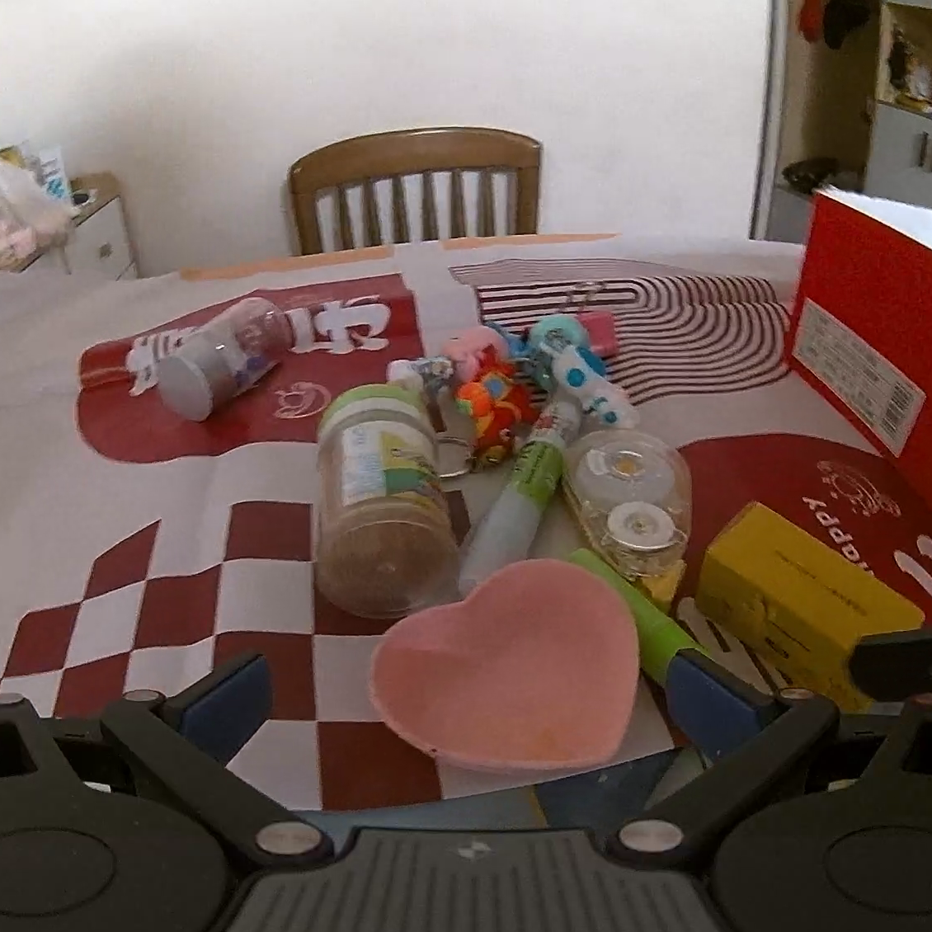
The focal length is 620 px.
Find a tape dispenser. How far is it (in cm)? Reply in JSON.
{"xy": [631, 487], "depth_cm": 22.5}
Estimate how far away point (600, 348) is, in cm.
31.3
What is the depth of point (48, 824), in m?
0.052
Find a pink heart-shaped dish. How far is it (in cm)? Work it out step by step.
Pixel: (507, 673)
Edges: (371, 665), (639, 665)
Size in pixels = 639 - 371 = 268 px
Real size ≈ 7.1 cm
Depth = focal length × real size / size in pixels = 620 × 7.1 / 268 = 16.4 cm
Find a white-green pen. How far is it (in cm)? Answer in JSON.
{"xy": [520, 487], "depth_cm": 21.7}
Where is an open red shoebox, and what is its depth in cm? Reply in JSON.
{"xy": [915, 347], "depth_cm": 22.3}
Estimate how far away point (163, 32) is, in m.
0.702
